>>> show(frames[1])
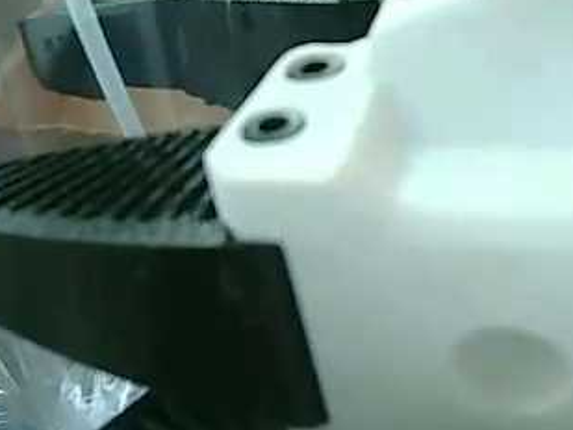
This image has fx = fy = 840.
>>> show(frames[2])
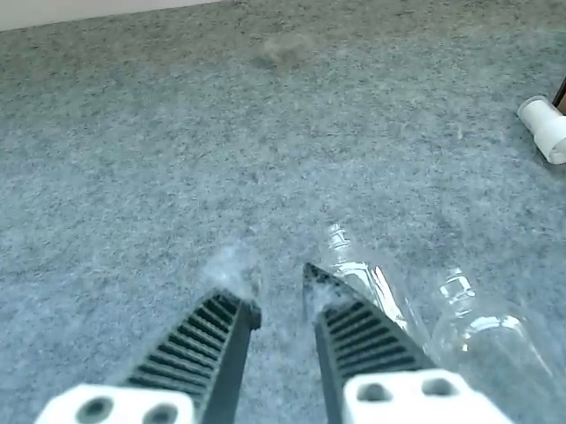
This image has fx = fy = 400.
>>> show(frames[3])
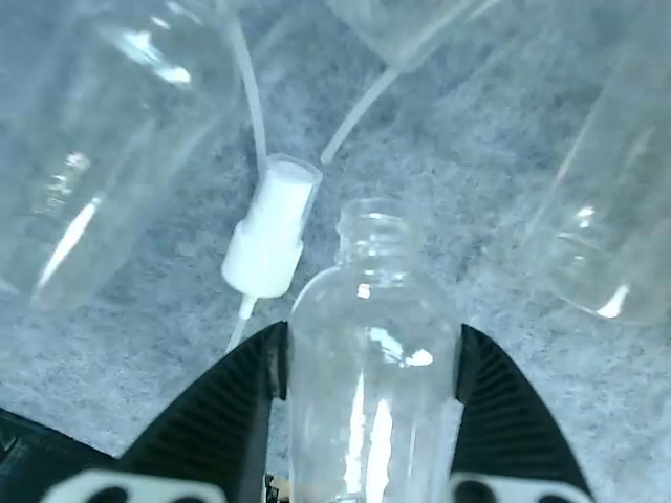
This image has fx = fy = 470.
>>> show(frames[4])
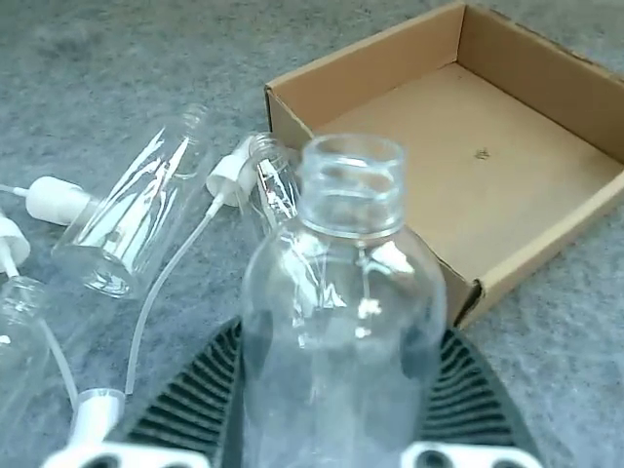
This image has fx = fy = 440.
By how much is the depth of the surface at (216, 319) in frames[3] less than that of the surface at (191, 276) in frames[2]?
36 mm
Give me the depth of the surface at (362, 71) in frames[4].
Roughly 264 mm
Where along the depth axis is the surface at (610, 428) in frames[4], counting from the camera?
Roughly 168 mm
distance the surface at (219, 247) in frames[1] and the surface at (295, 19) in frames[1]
Roughly 69 mm
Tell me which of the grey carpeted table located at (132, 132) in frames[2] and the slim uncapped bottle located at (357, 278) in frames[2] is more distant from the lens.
The grey carpeted table
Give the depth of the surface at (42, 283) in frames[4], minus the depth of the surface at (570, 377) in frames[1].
139 mm
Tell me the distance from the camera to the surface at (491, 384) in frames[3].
Roughly 104 mm
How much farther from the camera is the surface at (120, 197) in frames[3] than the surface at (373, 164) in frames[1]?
84 mm
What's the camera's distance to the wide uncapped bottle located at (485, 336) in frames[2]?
Roughly 179 mm
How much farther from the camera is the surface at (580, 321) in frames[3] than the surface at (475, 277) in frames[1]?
97 mm
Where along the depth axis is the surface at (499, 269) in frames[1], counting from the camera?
Roughly 68 mm
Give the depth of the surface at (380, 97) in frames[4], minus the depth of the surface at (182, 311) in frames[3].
110 mm
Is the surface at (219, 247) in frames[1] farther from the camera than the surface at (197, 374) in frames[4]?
No
